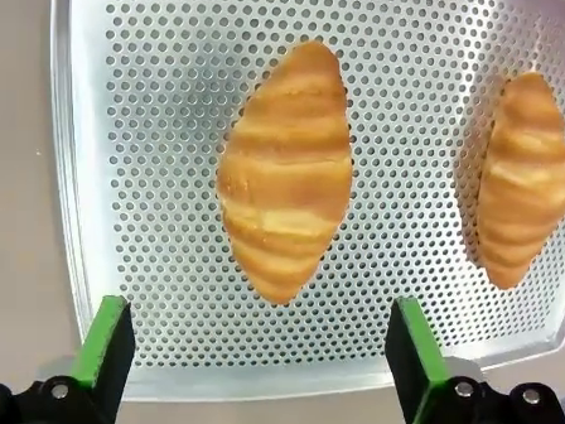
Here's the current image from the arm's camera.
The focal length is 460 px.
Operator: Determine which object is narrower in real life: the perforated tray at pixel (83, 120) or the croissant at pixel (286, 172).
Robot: The croissant
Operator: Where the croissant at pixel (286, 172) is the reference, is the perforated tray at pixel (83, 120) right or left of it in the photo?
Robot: Left
